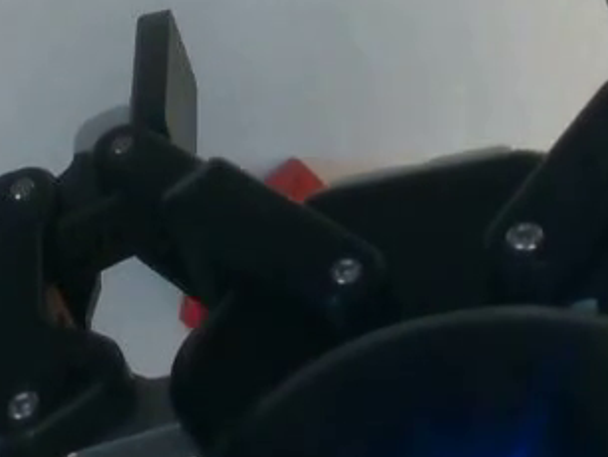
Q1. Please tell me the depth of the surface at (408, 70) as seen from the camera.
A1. Approximately 39.4cm.

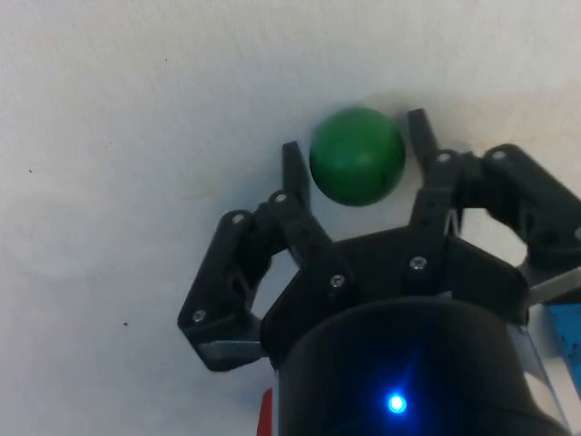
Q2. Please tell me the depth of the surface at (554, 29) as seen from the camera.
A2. Approximately 23.3cm.

